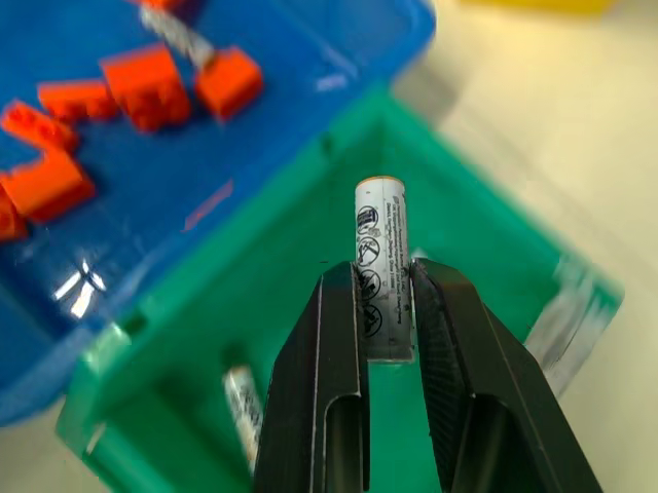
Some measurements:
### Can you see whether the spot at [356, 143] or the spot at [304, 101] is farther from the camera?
spot at [304, 101]

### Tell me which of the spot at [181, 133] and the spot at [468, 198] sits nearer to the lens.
spot at [468, 198]

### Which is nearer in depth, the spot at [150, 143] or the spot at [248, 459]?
spot at [248, 459]

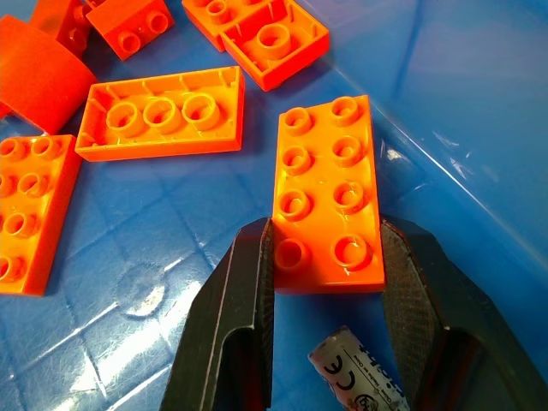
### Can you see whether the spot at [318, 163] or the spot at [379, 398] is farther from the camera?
spot at [318, 163]

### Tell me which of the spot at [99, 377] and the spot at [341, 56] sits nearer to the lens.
spot at [99, 377]

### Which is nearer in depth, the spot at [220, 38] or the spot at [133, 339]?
spot at [133, 339]

